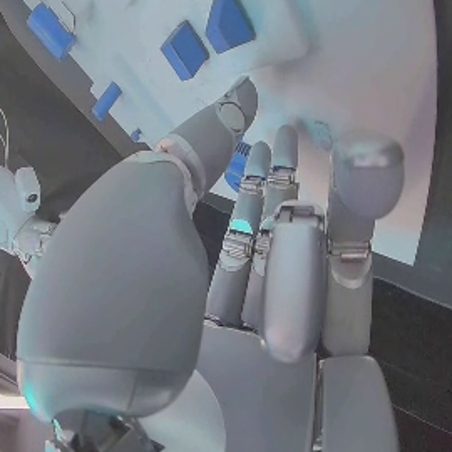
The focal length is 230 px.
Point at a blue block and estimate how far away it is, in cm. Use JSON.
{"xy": [230, 25], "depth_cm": 8.7}
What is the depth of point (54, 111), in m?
1.008
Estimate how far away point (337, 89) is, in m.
0.095
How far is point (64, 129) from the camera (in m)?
1.046
